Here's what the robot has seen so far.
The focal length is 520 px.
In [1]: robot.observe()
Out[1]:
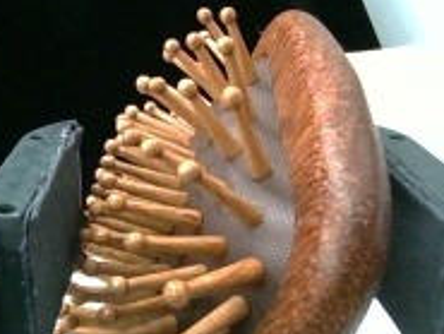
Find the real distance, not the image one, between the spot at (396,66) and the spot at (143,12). Looks like 1.01 m.
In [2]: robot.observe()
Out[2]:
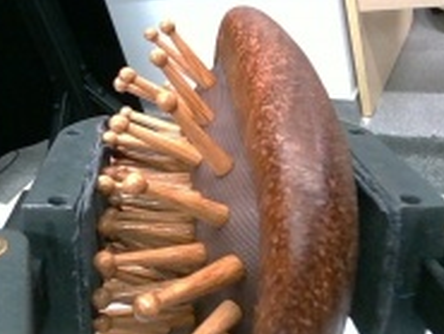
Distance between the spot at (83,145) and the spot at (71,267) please It comes to 0.03 m.
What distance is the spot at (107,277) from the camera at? That's 0.09 m.
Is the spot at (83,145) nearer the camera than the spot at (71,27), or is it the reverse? That would be the spot at (83,145).
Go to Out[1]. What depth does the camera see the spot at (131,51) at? The depth is 1.42 m.
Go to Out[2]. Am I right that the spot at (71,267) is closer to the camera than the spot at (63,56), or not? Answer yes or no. Yes
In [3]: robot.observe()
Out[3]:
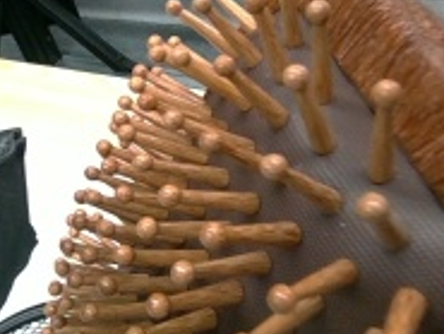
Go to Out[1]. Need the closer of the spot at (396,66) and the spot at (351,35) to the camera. Going with the spot at (396,66).
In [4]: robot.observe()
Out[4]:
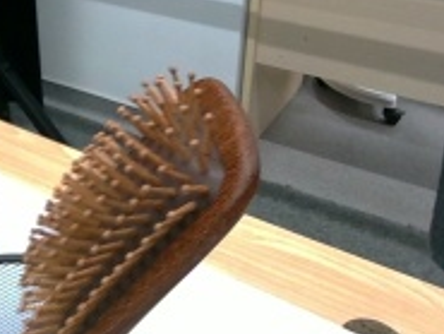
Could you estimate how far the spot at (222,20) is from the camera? About 1.43 m from the camera.
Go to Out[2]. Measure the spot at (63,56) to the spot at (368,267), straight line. approx 1.44 m
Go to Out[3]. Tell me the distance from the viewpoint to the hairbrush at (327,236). Roughly 0.07 m.
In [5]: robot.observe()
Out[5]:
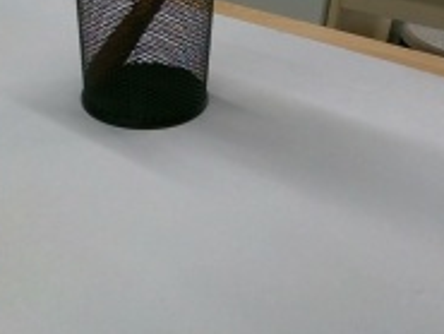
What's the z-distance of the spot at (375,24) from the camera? I'd estimate 1.80 m.
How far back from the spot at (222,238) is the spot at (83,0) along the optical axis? Approximately 0.04 m.
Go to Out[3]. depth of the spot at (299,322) Roughly 0.06 m from the viewpoint.
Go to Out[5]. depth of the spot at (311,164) Close to 0.29 m.
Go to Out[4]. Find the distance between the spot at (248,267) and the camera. Roughly 0.44 m from the viewpoint.
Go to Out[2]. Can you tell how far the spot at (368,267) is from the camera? Somewhere near 0.09 m.
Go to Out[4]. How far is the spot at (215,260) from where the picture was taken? Its depth is about 0.44 m.
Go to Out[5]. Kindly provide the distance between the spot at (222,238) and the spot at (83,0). 0.15 m or so.
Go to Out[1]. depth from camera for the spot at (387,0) The camera is 1.68 m from the spot at (387,0).
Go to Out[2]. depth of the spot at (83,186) 0.09 m, roughly.
